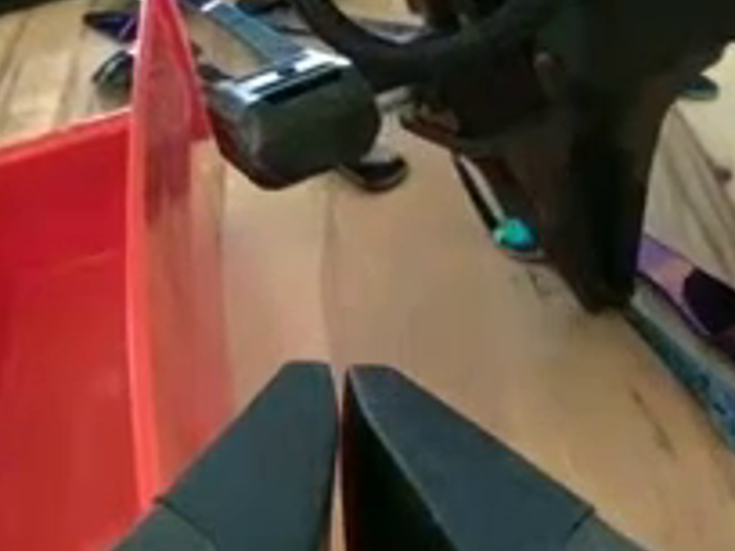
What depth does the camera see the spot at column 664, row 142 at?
about 41.9 cm
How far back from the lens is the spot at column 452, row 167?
about 43.4 cm
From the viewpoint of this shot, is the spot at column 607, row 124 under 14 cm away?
no
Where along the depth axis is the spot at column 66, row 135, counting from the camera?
about 41.2 cm
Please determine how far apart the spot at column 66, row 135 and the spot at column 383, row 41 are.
about 16.8 cm
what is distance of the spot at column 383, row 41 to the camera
about 28.8 cm
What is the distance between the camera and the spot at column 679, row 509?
about 30.1 cm
